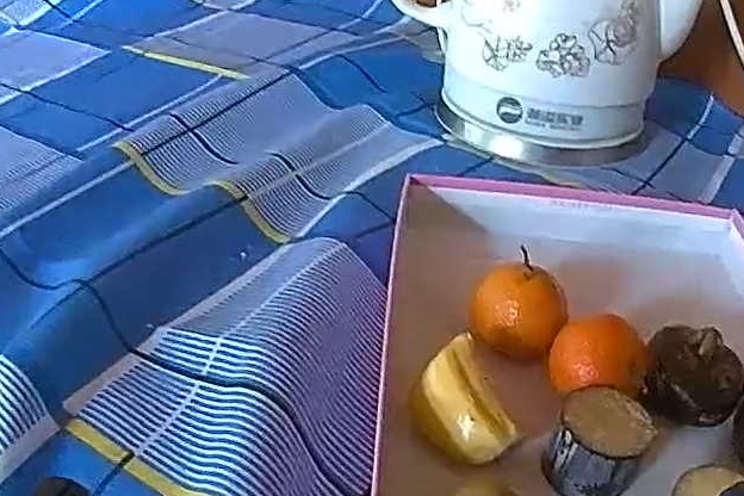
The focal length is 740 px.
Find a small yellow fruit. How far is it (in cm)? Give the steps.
Location: (457, 413)
Edges: (433, 358), (484, 461)
Apparent span = sqrt((484 - 433)^2 + (461 - 358)^2) = 115 px
Physical span: about 4.1 cm
Depth = focal length * physical span / apparent span = 740 * 4.1 / 115 = 26.4 cm
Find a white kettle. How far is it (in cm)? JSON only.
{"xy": [557, 25], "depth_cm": 42.0}
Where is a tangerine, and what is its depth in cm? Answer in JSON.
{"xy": [602, 348], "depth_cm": 26.6}
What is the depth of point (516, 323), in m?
0.29
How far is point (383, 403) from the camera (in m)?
0.24
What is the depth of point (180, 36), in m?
0.64
